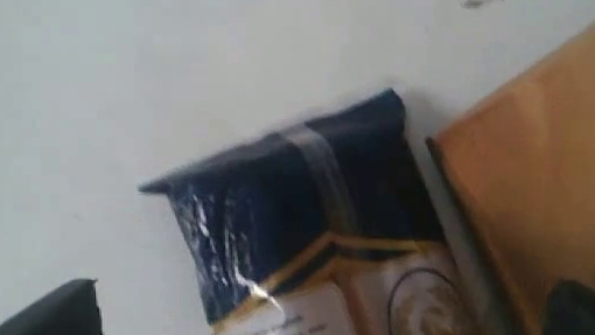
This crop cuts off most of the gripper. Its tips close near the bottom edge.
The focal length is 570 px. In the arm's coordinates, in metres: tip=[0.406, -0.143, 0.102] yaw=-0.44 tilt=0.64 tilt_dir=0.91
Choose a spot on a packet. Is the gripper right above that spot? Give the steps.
Packet: at (340, 316)
Going straight down, the gripper lands at: (296, 321)
Gap right in the image ≈ 0.013 m
Gap up in the image ≈ 0.002 m
Image right, in the arm's axes = (cos(yaw), sin(yaw)) = (cos(-0.44), sin(-0.44)) = (0.905, -0.426)
Image up, in the arm's axes = (-sin(yaw), cos(yaw)) = (0.426, 0.905)
Move = gap right × image right + gap up × image up = 0.013 × (0.905, -0.426) + 0.002 × (0.426, 0.905) = (0.013, -0.004) m
New position = tip + move = (0.406, -0.143) + (0.013, -0.004) = (0.419, -0.147) m
Distance to move = √(0.013² + (-0.004)²) = 0.014 m
Lined up (within 0.02 m)? 0.014 < 0.02, so yes
